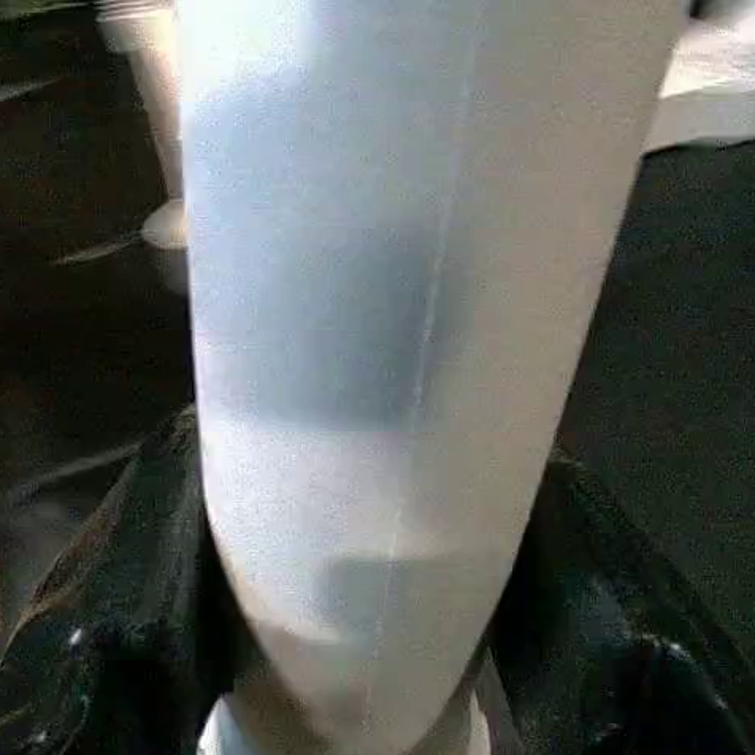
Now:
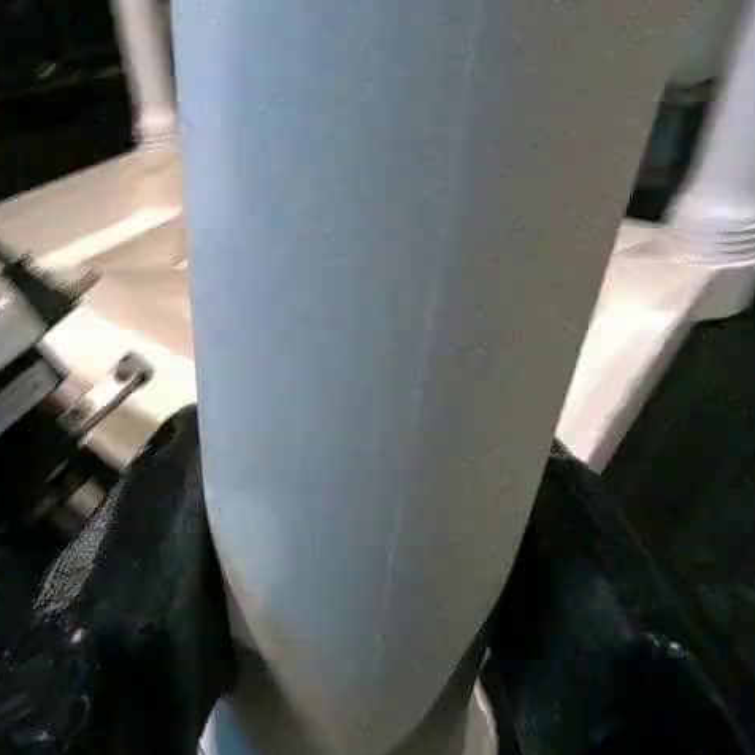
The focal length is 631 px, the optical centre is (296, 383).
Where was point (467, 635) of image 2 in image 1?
on the gripper
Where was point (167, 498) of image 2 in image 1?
on the gripper
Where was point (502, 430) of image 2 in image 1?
on the gripper
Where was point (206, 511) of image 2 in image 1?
on the gripper
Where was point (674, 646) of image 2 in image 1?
on the gripper
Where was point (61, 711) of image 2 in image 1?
on the gripper
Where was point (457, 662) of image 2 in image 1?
on the gripper
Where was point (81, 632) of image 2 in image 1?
on the gripper
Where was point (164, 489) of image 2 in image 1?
on the gripper
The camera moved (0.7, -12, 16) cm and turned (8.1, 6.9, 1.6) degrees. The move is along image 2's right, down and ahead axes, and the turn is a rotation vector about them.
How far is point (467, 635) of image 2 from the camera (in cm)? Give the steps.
Same point in image 1: it moves with the camera, so can't triangulate
Depth ≈ 7.2 cm
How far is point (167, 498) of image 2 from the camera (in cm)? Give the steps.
Same point in image 1: it moves with the camera, so can't triangulate
Depth ≈ 7.0 cm
